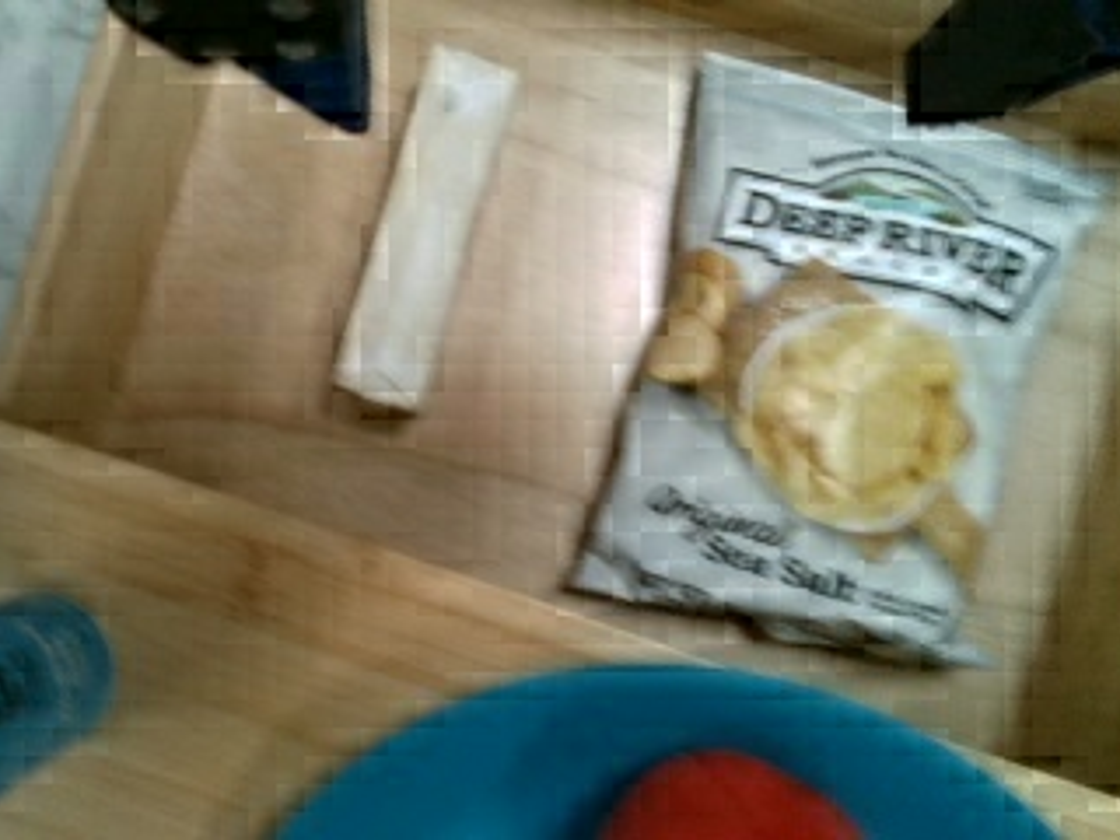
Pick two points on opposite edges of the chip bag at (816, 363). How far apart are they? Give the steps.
Real size ~ 11.4 cm
Edge pixels: (659, 324), (1008, 412)
Size in the image = sqrt((1008 - 659)**2 + (412 - 324)**2) = 360 px
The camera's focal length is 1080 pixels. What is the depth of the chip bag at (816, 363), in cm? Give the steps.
Distance = focal length * real size / size in the image = 1080 * 11.4 / 360 = 34.2 cm
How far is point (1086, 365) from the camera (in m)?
0.37
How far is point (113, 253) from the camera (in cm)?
34.9
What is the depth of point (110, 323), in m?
0.36
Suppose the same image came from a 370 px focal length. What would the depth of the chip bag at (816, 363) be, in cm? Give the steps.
Distance = focal length * real size / size in the image = 370 * 11.4 / 360 = 11.7 cm
